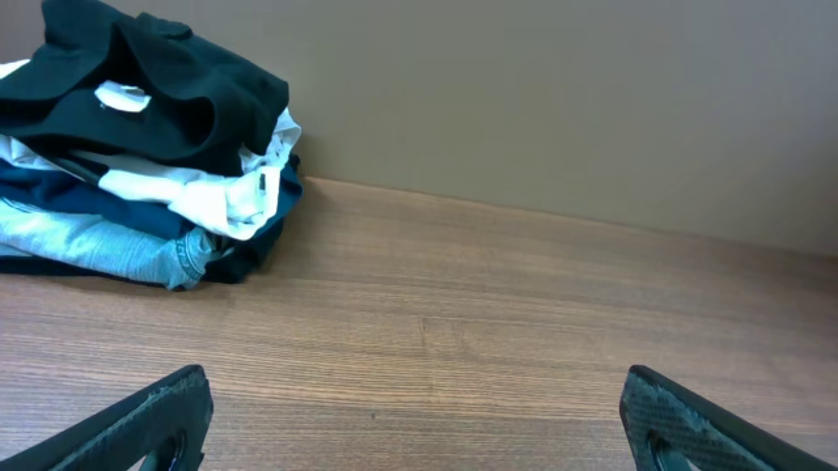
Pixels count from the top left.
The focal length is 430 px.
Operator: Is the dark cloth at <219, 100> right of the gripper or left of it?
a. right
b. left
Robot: b.
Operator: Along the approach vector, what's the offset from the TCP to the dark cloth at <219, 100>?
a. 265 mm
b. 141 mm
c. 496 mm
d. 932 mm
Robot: a.
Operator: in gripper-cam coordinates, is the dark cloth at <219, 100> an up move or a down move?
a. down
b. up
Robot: b.
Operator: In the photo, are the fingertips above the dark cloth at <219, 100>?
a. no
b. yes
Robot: a.
